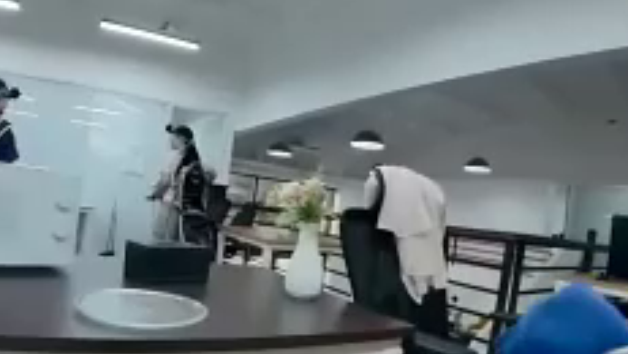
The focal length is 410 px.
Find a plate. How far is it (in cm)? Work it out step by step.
Pixel: (137, 309)
Opposite edges: (77, 309), (205, 309)
Size in the image = 205 - 77 = 128 px
Actual size: about 25.0 cm
Distance = focal length * actual size / size in the image = 410 * 25.0 / 128 = 80.1 cm
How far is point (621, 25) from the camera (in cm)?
201.4
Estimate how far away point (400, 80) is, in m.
3.718
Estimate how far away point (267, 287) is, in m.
1.175
